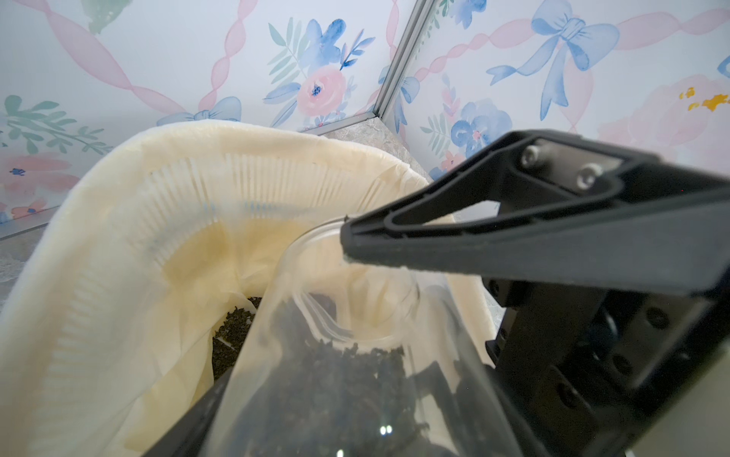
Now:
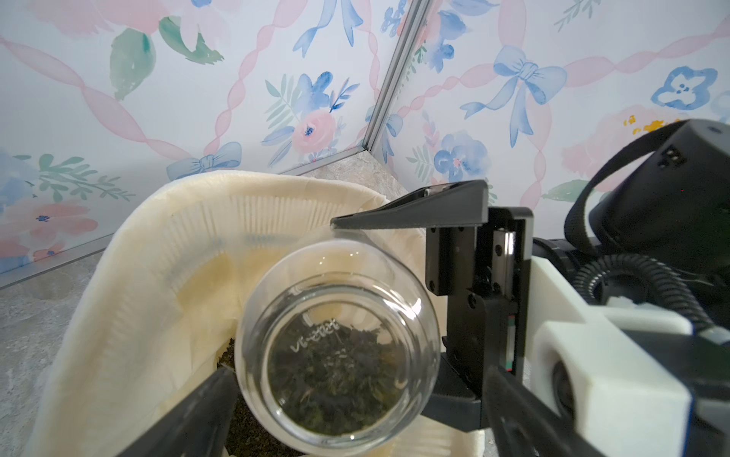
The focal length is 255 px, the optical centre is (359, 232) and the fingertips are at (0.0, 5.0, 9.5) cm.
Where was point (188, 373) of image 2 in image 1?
[176, 356]
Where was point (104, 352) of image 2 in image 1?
[58, 342]
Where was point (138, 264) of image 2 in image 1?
[108, 232]
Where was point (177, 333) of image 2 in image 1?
[162, 311]
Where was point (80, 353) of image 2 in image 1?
[18, 346]
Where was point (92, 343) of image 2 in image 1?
[39, 332]
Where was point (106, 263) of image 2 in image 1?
[58, 229]
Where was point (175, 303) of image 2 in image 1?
[160, 277]
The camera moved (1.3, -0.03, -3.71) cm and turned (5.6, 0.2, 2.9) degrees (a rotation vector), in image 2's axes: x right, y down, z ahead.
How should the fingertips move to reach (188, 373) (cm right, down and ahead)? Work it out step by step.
In image 1: (176, 356)
Lens distortion: small
Without the rotation = (176, 356) rotated by (-5.6, -0.2, -2.9) degrees = (172, 399)
Shift in y = 399 − 373 = 26 px
Pixels from centre = 399 − 232 = 167 px
Depth = (focal length × move down − pixels from centre × move ahead) / shift = (255 × (-0.03) − 167 × (-3.71)) / 26 = (-7.65 − (-619.57)) / 26 = 611.92 / 26 = 23.5 cm
Right of the camera ≈ -15.9 cm
Down from the camera ≈ 12.1 cm
From the fingertips = (right, down, depth) − fingertips = (-15.9, 12.1, 23.5) − (0.0, 5.0, 9.5) = (-15.9, 7.1, 14.0) cm
Would closing now pinch that exact spot? no
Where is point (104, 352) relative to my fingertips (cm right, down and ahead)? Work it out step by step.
In image 1: (58, 342)
Lens distortion: small
Without the rotation = (58, 342) rotated by (-5.6, -0.2, -2.9) degrees = (47, 390)
Shift in x = 47 − 104 = -57 px
Pixels from centre = 47 − 359 = -312 px
Depth = (focal length × move right − pixels from centre × move ahead) / shift = (255 × 1.3 − (-312) × (-3.71)) / (-57) = (331.5 − 1157.52) / (-57) = -826.02 / (-57) = 14.5 cm
Right of the camera ≈ -14.6 cm
Down from the camera ≈ 6.3 cm
From the fingertips = (right, down, depth) − fingertips = (-14.6, 6.3, 14.5) − (0.0, 5.0, 9.5) = (-14.6, 1.3, 5.0) cm
Would closing now pinch that exact spot? no
